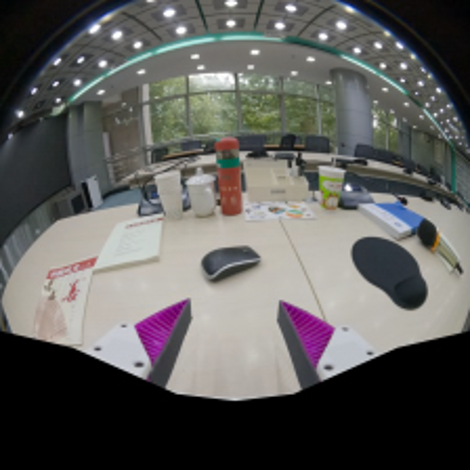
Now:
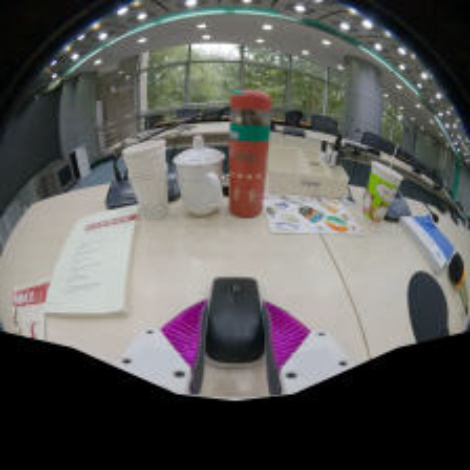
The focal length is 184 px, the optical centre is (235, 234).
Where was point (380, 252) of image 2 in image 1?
[328, 227]
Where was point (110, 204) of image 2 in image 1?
[141, 213]
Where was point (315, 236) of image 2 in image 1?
[275, 220]
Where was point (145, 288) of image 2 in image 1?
[171, 249]
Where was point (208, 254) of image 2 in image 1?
[207, 233]
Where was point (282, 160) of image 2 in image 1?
[258, 178]
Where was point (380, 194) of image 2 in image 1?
[327, 187]
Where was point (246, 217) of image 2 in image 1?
[231, 214]
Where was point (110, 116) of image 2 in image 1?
[116, 149]
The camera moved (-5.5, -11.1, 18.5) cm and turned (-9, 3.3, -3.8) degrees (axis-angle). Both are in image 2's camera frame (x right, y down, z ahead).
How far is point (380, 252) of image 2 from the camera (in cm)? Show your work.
In image 1: (328, 227)
Lens distortion: too large to triangulate
Depth by eye ≈ 27.0 cm
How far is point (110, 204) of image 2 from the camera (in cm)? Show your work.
In image 1: (141, 213)
Lens distortion: too large to triangulate
Depth by eye ≈ 35.1 cm
